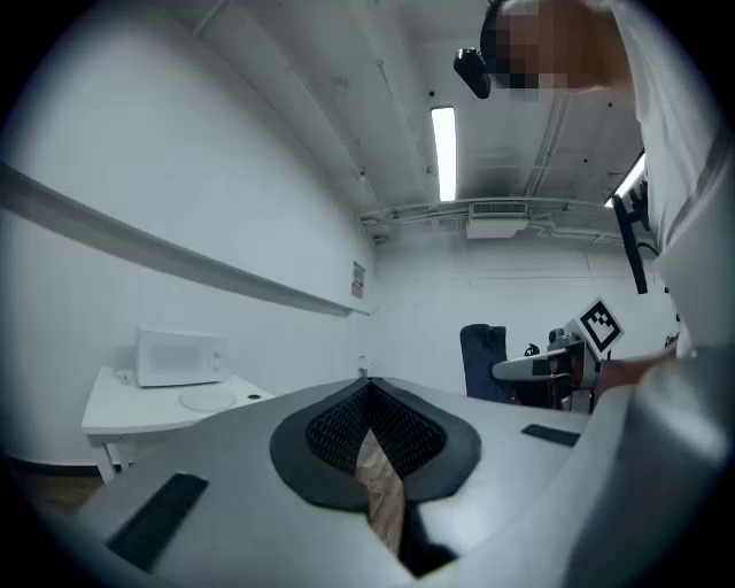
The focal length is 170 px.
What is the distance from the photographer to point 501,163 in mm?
1659

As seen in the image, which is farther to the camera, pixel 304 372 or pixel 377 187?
pixel 377 187

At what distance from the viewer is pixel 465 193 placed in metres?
2.32

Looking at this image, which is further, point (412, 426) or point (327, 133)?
point (327, 133)

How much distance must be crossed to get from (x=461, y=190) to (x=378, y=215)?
4.652ft

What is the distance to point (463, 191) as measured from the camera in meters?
2.29

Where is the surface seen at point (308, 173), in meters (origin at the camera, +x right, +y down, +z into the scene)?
(-0.701, -1.388, 1.726)

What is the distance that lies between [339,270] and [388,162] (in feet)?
5.41

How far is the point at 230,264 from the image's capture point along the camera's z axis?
1.02 metres

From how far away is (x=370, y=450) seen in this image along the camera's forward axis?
1.41 m

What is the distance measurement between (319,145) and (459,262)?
2.85 metres

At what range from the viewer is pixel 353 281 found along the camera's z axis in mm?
2686

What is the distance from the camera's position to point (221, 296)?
1076mm

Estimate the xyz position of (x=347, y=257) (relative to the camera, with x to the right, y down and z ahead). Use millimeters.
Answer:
(-318, -528, 2548)

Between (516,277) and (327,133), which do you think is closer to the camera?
(327,133)

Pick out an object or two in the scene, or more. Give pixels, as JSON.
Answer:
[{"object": "plate", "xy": [208, 401]}]

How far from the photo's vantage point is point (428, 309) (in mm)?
2951

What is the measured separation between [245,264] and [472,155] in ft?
9.23
